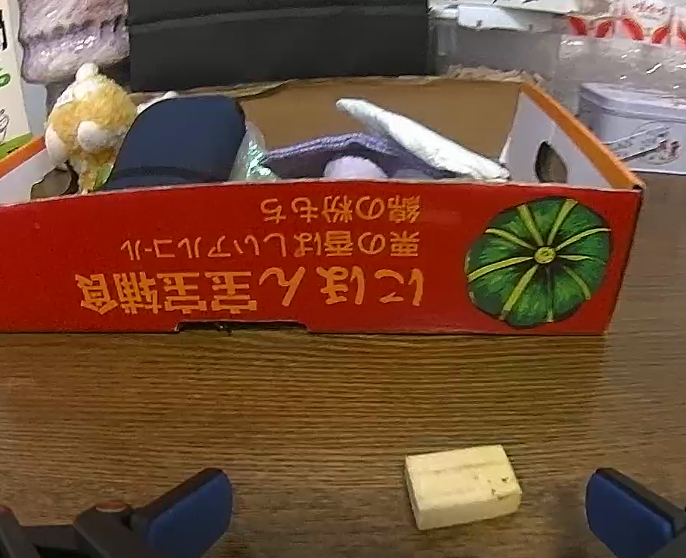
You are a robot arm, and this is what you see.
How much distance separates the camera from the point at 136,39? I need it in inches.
It's roughly 16.7 in from the lens.

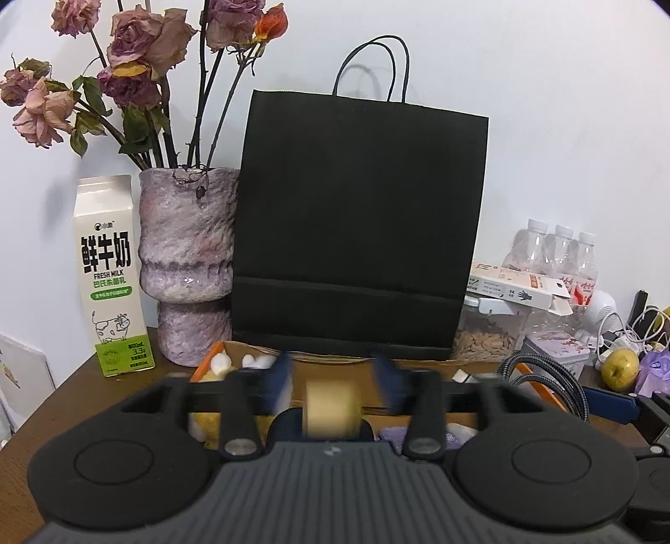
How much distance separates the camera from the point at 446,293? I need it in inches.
It's roughly 12.6 in from the lens.

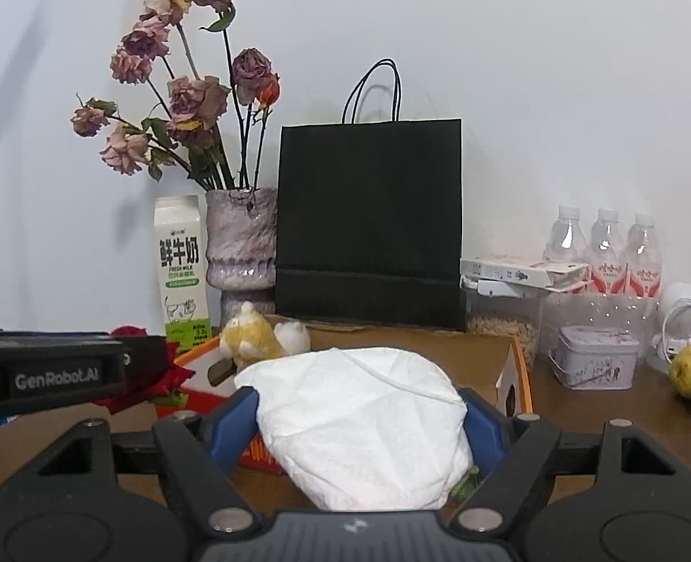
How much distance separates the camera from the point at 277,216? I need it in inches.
It's roughly 22.7 in from the lens.

